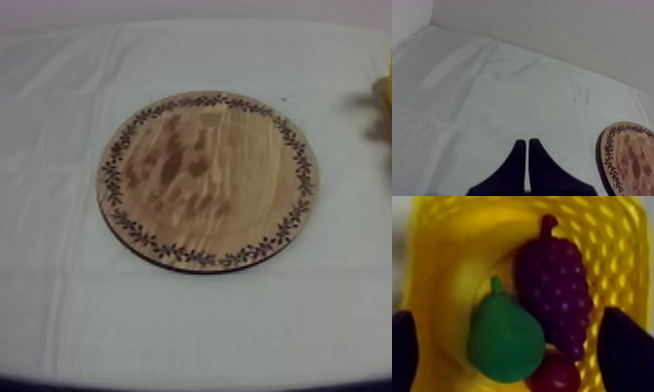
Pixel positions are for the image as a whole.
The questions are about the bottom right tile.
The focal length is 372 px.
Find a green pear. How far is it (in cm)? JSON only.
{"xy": [504, 342], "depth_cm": 26.3}
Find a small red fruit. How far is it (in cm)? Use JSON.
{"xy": [556, 379], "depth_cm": 26.5}
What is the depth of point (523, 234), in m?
0.339
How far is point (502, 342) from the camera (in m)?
0.264
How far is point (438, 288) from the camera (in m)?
0.308
